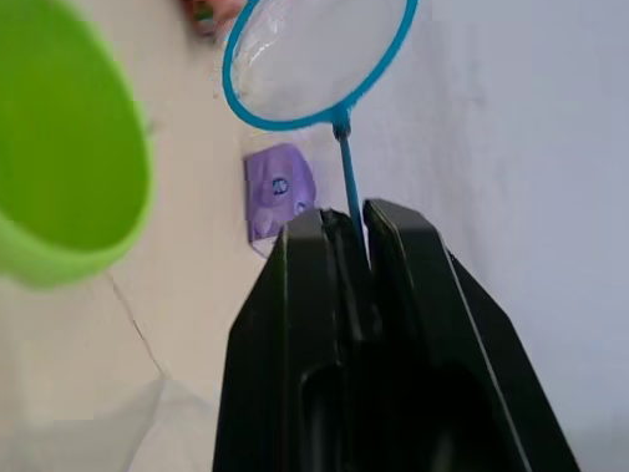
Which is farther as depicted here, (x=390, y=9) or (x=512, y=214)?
(x=512, y=214)

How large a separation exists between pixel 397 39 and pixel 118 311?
9.73 inches

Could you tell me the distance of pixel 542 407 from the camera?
0.063m

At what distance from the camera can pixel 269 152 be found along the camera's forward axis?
0.604m

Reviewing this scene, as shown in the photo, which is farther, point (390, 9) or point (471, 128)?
point (471, 128)

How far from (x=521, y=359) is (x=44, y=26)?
0.208 metres

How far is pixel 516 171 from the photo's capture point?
656mm

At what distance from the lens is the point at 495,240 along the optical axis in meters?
0.694

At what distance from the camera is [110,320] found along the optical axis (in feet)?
1.007

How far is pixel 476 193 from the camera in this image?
2.219ft

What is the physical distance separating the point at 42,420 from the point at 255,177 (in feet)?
1.303

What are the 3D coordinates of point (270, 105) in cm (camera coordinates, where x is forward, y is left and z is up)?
(17.4, 1.6, 4.7)

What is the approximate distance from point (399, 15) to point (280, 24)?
4.1 cm

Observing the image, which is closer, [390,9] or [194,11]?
[390,9]

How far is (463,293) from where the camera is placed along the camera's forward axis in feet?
0.214

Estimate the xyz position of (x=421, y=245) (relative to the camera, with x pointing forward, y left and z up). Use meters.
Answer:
(0.070, -0.015, -0.001)

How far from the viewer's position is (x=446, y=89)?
0.632 metres

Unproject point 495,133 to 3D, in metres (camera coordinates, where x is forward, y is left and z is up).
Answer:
(0.642, -0.234, 0.133)

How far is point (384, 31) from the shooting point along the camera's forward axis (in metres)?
0.168

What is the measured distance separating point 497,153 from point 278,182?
0.970 feet
